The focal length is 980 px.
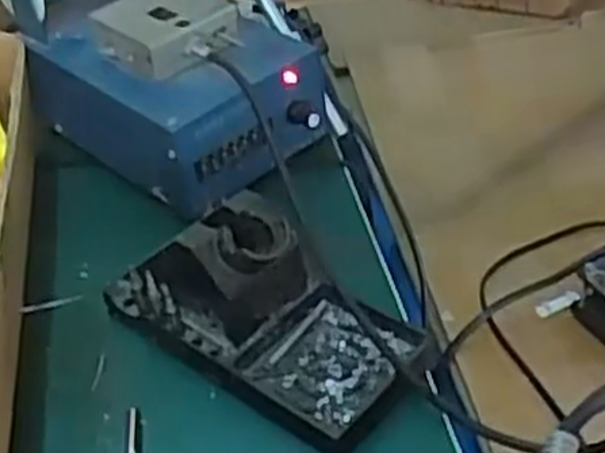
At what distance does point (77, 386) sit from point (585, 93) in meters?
0.701

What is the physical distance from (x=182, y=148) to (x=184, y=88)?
41 mm

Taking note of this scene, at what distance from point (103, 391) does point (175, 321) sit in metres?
0.048

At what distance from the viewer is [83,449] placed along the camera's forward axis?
0.459 meters

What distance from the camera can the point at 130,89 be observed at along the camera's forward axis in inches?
22.49

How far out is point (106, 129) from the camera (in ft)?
1.969

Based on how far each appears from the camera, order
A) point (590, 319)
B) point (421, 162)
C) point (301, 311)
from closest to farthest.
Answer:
point (301, 311)
point (590, 319)
point (421, 162)

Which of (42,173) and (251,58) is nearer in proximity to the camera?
(251,58)

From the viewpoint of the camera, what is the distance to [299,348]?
0.486m

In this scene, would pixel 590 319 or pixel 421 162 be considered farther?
pixel 421 162

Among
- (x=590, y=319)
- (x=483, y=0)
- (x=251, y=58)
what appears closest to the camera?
(x=251, y=58)

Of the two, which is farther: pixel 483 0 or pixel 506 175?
pixel 483 0

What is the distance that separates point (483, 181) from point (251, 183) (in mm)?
444

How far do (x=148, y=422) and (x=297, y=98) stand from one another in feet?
0.718

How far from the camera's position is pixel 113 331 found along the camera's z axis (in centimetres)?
52.1

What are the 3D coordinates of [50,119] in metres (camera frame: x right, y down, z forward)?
(-0.168, -0.071, 0.656)

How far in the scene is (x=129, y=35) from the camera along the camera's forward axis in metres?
0.579

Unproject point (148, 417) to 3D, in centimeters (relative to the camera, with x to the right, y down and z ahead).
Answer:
(-7.2, 8.9, 47.2)

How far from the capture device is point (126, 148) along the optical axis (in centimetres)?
58.8

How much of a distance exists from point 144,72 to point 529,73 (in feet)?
1.781

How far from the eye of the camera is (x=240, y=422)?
0.463m

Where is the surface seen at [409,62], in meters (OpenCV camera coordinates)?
(0.116, -0.177, 1.054)

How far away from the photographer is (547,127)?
1009mm
